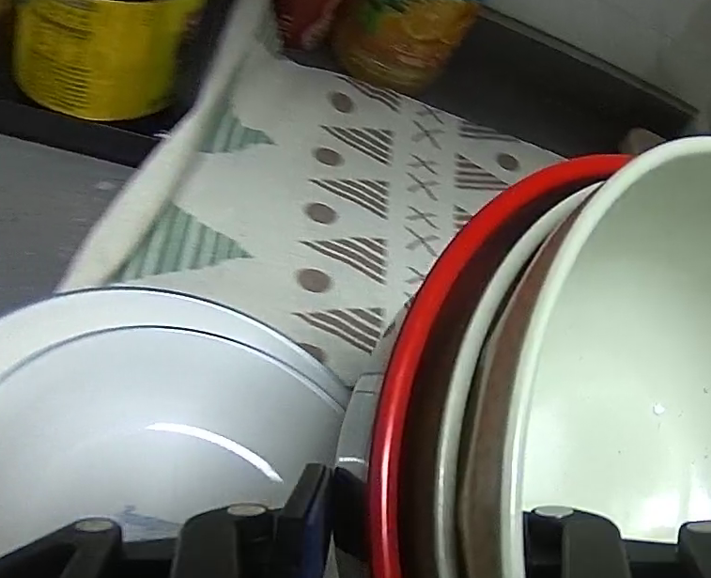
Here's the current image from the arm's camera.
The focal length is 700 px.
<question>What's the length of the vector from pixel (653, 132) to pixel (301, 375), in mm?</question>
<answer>approx 412mm</answer>
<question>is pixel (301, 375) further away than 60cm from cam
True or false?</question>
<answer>false</answer>
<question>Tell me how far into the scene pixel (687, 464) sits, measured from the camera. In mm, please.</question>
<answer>185mm.</answer>
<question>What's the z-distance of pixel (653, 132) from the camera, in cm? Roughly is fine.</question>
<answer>It's roughly 54cm from the lens.</answer>
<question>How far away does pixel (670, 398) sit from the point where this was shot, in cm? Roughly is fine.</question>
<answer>Roughly 19cm.</answer>
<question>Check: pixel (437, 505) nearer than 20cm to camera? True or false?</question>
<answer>true</answer>
